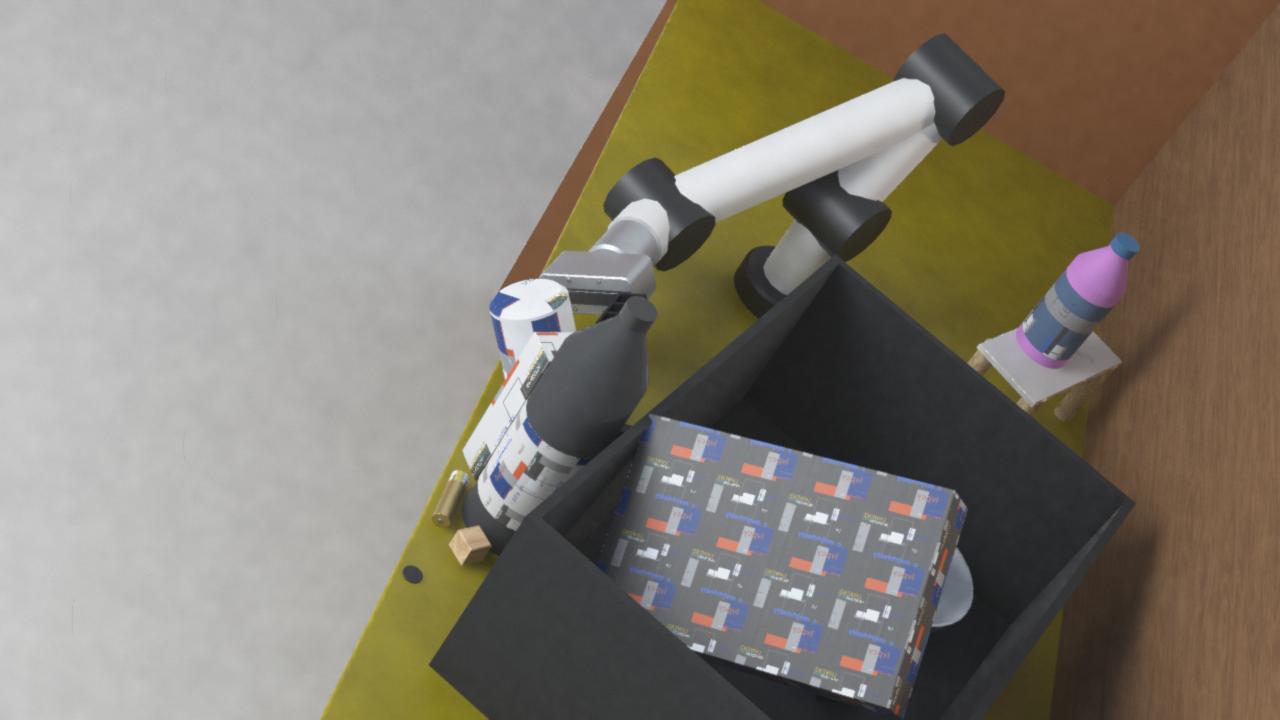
Along the viewing direction, how far away is the bottle seen at (x=564, y=421)? Answer: 194 centimetres
Along the viewing direction, how far away is the surface at (x=977, y=430)? Answer: 224 centimetres
Along the viewing direction, how far away is the surface at (x=971, y=658)? Answer: 226 centimetres
Along the viewing direction, how far away is the surface at (x=866, y=101)? Answer: 236 centimetres
Along the viewing direction, how far away is the box seen at (x=784, y=561)? Answer: 186 centimetres
Along the viewing direction, how far away is the battery seen at (x=450, y=499)? Answer: 205 centimetres
